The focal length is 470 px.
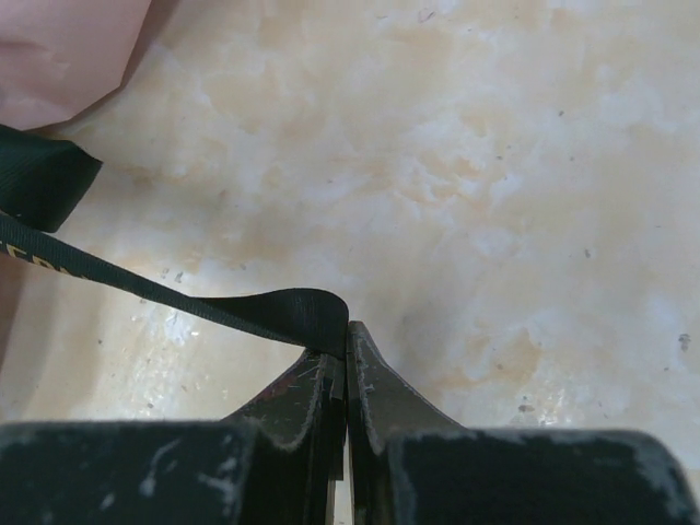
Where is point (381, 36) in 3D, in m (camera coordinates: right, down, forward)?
(0.013, -0.093, 0.195)

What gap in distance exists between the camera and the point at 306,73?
0.652 ft

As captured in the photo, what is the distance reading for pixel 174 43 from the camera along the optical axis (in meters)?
0.211

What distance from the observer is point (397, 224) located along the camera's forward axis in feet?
0.607

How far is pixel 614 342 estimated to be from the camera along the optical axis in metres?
0.167

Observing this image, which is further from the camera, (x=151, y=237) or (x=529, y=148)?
(x=151, y=237)

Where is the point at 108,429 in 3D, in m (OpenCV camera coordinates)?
(-0.017, 0.012, 0.034)

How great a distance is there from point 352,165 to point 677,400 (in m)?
0.146

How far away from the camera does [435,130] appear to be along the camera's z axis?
18.6cm

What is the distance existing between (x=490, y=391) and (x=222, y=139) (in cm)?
14.8

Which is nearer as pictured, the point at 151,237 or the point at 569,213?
the point at 569,213

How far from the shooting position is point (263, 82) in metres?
0.202

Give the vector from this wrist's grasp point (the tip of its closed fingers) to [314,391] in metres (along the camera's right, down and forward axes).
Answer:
(-0.005, 0.003, -0.060)

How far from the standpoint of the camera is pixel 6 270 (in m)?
0.214

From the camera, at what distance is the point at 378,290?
0.602ft

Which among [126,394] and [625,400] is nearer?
[625,400]

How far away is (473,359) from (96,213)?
6.73 inches

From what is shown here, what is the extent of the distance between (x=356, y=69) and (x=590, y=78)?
9.1 centimetres

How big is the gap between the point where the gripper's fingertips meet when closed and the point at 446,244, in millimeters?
58

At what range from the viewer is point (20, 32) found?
16.0 cm

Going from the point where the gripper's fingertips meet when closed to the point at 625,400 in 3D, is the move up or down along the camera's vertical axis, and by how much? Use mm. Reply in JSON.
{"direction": "down", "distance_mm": 27}

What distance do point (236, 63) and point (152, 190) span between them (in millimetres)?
66

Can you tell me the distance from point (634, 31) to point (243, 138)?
160mm

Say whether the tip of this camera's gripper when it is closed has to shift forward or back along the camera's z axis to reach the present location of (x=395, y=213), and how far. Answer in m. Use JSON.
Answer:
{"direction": "forward", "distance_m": 0.037}

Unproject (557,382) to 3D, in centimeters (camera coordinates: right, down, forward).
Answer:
(7.5, 4.3, 16.9)
